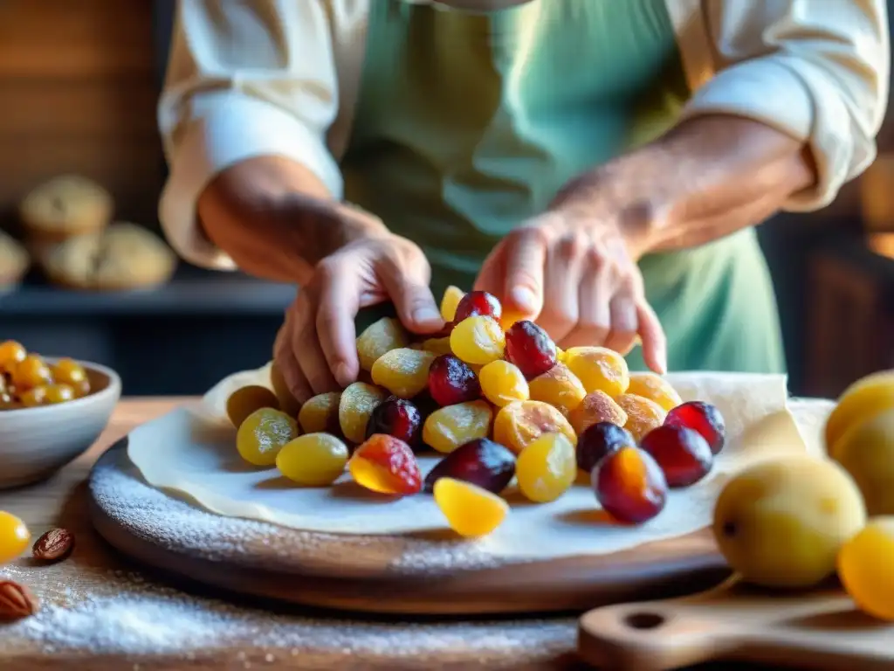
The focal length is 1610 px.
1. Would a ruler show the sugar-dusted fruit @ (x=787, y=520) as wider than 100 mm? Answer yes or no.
no
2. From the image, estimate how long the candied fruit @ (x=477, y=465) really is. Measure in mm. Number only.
49
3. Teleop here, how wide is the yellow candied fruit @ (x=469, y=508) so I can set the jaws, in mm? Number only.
27
